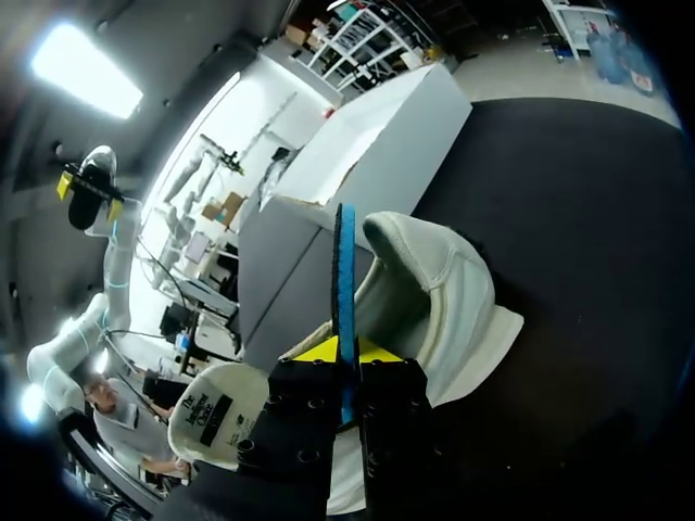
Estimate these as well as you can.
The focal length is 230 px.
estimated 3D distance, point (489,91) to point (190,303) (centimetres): 338.7
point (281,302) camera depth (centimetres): 43.1
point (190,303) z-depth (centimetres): 175.1
